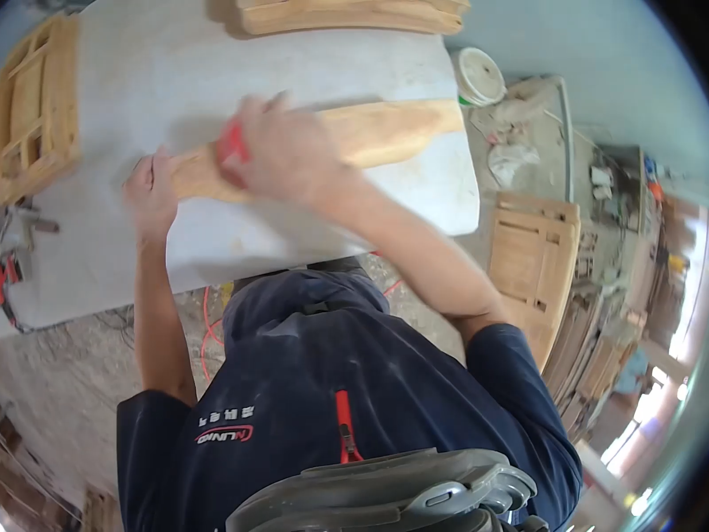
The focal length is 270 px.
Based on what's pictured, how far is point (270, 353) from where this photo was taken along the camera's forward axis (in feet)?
0.808

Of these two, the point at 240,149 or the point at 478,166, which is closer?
the point at 240,149

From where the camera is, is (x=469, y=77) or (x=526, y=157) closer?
(x=469, y=77)

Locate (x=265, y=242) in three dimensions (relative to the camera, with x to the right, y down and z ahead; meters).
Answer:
(-0.203, -0.055, 0.600)

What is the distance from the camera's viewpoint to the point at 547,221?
49.72 inches

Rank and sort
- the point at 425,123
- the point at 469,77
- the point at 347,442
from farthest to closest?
1. the point at 469,77
2. the point at 425,123
3. the point at 347,442

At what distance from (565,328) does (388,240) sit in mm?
2153

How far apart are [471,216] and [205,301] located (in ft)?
4.038

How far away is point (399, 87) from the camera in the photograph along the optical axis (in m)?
0.577

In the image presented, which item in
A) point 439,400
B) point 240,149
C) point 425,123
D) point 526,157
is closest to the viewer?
point 439,400

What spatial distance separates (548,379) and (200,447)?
2.413 meters

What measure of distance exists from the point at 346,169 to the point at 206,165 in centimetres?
20.8

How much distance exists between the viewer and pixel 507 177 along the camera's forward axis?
1.491 metres

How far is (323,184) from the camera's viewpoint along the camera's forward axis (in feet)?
0.791

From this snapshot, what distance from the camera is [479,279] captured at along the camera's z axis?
0.292 metres

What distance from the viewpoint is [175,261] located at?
20.11 inches

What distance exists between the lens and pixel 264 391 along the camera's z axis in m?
0.203

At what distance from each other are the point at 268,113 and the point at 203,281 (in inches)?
18.33

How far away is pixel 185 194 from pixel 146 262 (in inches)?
4.18

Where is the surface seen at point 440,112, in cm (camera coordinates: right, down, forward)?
(14.9, -25.4, 38.8)

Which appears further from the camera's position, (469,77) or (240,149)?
(469,77)

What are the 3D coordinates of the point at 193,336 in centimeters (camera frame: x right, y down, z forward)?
(-84.3, 37.1, 122.4)

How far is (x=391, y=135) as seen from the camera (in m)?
0.379
